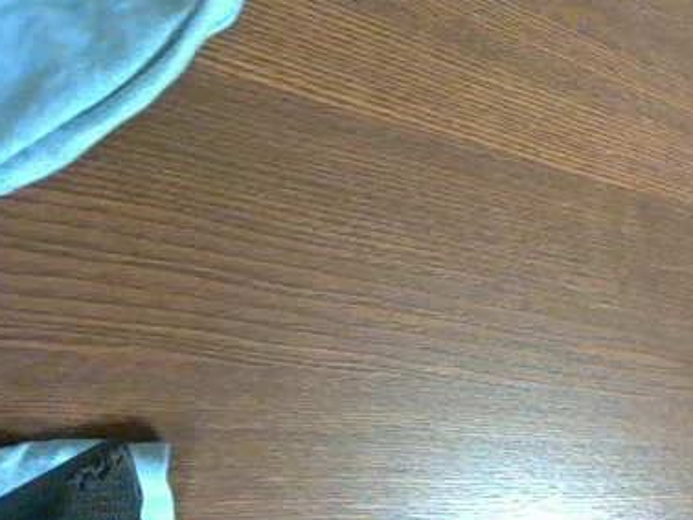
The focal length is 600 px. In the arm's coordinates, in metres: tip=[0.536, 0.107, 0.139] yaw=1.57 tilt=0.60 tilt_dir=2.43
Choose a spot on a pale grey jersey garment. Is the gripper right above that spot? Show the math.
Pale grey jersey garment: pixel (22, 28)
Where the gripper would land: (273, 339)
Error right in the image ≈ -0.077 m
Error up in the image ≈ 0.099 m
Image right, in the arm's axes = (cos(yaw), sin(yaw)) = (cos(1.57), sin(1.57)) = (0.001, 1.000)
Image up, in the arm's axes = (-sin(yaw), cos(yaw)) = (-1.000, 0.001)
Move = error right · image right + error up · image up = -0.077 · (0.001, 1.000) + 0.099 · (-1.000, 0.001) = (-0.099, -0.077) m
Target = tip + move = (0.536, 0.107) + (-0.099, -0.077) = (0.437, 0.030) m
Length of the move = √((-0.099)² + (-0.077)²) = 0.125 m
Lined up (within 0.02 m)? 0.125 ≥ 0.02, so no
